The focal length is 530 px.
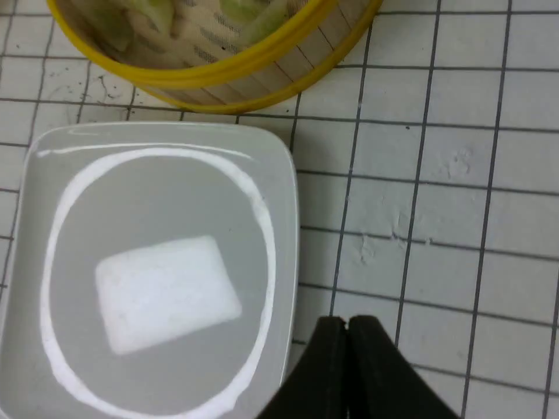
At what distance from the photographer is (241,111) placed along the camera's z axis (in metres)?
0.41

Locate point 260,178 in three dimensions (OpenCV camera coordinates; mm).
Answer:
(-14, -23, 399)

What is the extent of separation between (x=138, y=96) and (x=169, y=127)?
2.02 inches

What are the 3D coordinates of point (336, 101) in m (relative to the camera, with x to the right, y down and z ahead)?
(0.043, -0.081, 0.396)

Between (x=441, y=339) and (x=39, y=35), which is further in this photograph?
(x=39, y=35)

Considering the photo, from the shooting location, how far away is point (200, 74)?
353mm

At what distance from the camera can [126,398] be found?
415 millimetres

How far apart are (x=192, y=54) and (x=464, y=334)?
28.1 centimetres

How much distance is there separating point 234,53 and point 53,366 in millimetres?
286

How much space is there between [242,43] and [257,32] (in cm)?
1.5

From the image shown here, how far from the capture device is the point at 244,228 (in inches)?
15.77

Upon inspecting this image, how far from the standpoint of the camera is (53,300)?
439 mm

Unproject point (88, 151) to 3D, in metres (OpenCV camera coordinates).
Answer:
(-0.154, -0.047, 0.441)

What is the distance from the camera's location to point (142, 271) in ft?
1.38

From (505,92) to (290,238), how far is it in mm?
181

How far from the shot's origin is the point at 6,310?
44.0 cm

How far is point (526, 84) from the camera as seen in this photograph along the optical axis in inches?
13.97

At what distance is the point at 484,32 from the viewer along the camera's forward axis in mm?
368

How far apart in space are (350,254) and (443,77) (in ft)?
0.47
